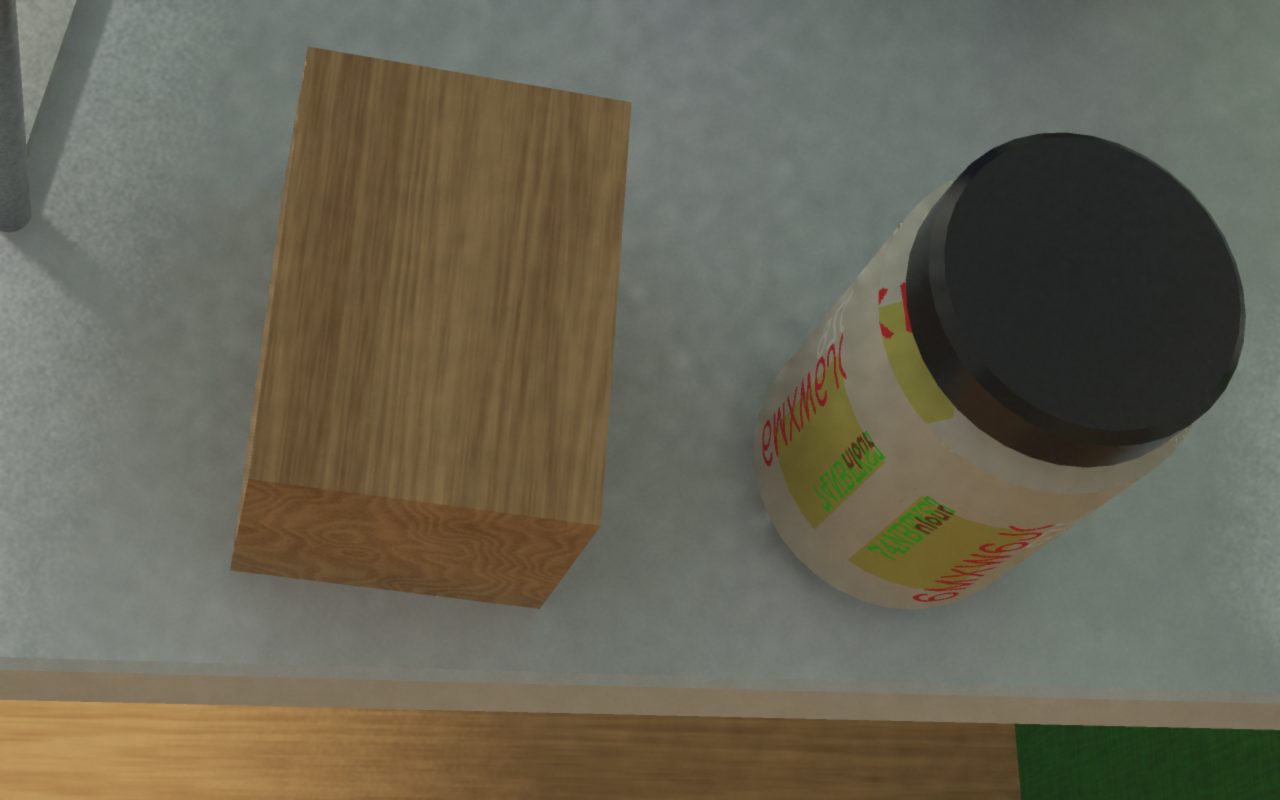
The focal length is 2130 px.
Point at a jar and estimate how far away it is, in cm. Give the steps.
Position in the image: (999, 371)
Opposite edges: (892, 235), (1094, 509)
Apparent size = sqrt((1094 - 892)^2 + (509 - 235)^2) = 340 px
True size ≈ 6.0 cm
Depth = focal length * true size / apparent size = 2130 * 6.0 / 340 = 37.6 cm
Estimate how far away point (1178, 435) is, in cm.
37.2
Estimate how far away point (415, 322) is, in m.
0.376
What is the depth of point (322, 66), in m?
0.389
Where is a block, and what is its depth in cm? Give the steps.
Position in the image: (436, 334)
Opposite edges: (409, 592), (480, 76)
Apparent size = sqrt((480 - 409)^2 + (592 - 76)^2) = 521 px
True size ≈ 10.0 cm
Depth = focal length * true size / apparent size = 2130 * 10.0 / 521 = 40.9 cm
